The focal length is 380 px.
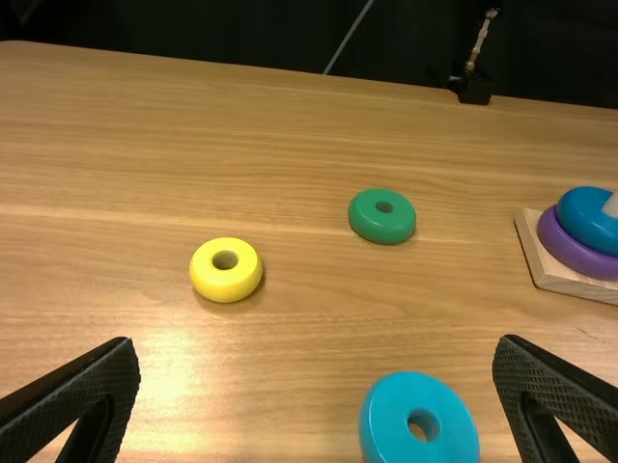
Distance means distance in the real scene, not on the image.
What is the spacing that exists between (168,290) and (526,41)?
2.375 feet

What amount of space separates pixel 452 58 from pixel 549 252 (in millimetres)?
469

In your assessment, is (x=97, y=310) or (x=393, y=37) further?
(x=393, y=37)

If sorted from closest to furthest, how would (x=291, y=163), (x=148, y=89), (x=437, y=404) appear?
(x=437, y=404), (x=291, y=163), (x=148, y=89)

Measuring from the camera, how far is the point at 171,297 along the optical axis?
0.250 metres

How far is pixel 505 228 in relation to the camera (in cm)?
35.0

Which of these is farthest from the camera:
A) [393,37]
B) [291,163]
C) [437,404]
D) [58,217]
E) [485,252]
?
[393,37]

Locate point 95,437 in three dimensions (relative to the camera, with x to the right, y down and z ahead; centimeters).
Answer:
(-3.9, 3.7, 6.6)

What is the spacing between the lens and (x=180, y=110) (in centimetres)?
43.9

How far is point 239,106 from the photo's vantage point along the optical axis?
464 millimetres

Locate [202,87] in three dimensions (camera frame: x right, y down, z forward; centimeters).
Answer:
(-14.4, -18.6, 49.2)

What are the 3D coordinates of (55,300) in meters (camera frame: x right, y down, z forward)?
(-0.163, 0.045, 0.238)

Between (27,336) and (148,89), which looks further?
(148,89)

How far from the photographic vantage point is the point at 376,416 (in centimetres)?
19.0

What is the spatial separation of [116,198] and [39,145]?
0.117 meters

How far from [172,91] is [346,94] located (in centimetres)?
23.2

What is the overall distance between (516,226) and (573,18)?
1.687ft

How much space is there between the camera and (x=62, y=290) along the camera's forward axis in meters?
0.243

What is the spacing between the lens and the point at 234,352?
0.744ft

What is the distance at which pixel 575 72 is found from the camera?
68.4 cm

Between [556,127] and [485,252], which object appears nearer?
[485,252]

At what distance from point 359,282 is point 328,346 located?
0.061 meters

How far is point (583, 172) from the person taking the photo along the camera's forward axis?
1.475 feet
